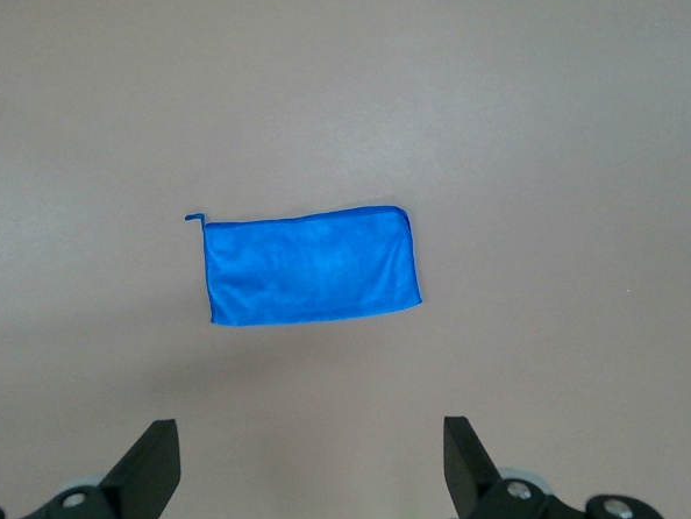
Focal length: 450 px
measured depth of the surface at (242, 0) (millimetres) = 590
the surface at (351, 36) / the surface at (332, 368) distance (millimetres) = 458
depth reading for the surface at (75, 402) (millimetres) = 650
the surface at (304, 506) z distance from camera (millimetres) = 677
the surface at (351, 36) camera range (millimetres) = 597
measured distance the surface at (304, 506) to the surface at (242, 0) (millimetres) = 726
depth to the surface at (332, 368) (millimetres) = 653
